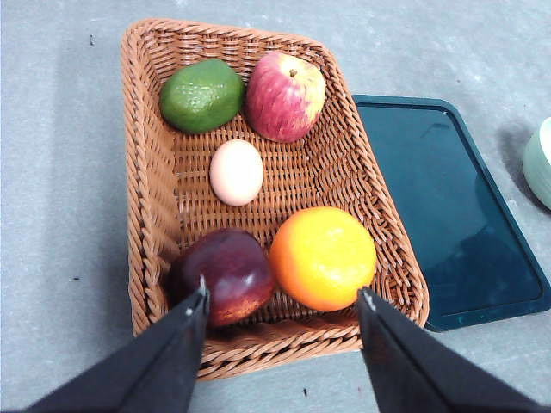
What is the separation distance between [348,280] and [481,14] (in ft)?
2.117

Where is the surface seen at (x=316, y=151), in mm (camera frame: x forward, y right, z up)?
(381, 29, 54)

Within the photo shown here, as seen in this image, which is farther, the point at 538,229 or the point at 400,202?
the point at 538,229

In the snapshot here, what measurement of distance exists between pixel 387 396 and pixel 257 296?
0.157 metres

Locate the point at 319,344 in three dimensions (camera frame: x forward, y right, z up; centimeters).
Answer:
(24.2, 2.0, -8.6)

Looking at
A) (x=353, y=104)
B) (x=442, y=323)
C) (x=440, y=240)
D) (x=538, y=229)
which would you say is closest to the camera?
(x=442, y=323)

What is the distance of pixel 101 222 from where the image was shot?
1.010 feet

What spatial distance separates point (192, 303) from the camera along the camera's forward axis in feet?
0.372

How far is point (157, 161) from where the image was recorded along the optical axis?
298 mm

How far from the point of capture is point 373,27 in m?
0.564

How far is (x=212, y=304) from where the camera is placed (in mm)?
238

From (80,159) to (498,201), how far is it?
16.74 inches

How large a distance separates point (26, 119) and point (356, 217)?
29.4 centimetres

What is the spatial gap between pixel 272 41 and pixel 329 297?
0.254 m

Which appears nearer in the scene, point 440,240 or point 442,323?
point 442,323

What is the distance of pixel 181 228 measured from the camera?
0.313 m

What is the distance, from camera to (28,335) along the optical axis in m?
0.256

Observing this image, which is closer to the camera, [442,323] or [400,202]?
[442,323]

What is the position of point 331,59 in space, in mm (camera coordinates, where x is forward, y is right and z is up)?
(387, 44, 144)

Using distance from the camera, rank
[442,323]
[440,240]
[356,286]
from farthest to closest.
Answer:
[440,240], [442,323], [356,286]

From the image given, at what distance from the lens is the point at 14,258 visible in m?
0.277

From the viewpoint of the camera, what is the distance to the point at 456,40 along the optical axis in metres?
0.613

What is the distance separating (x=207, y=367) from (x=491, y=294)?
28.6 cm
